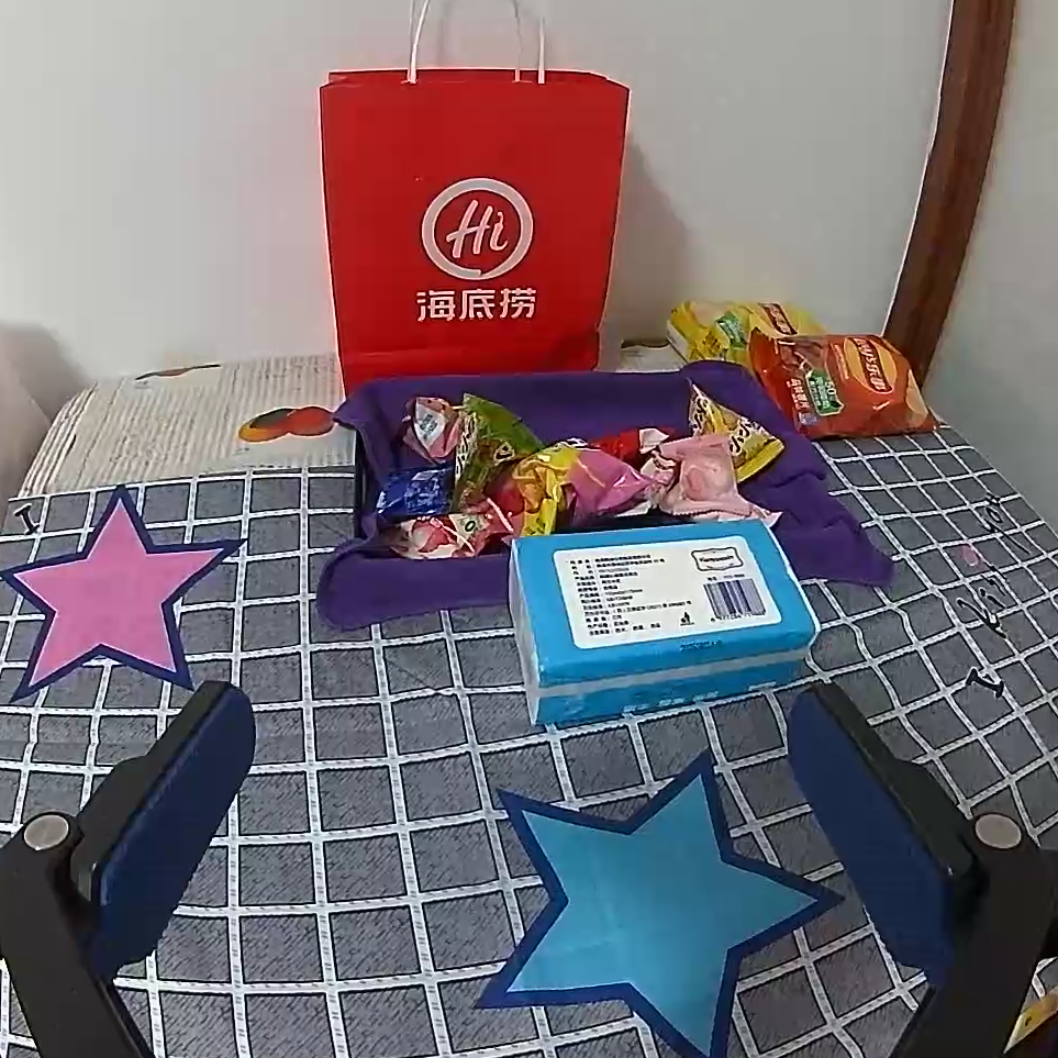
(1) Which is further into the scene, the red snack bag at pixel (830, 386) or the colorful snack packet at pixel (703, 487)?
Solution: It's the red snack bag.
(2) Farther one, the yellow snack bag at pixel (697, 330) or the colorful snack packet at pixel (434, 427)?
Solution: The yellow snack bag is deeper.
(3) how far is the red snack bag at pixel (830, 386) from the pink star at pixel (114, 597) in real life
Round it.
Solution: Somewhere around 59 cm.
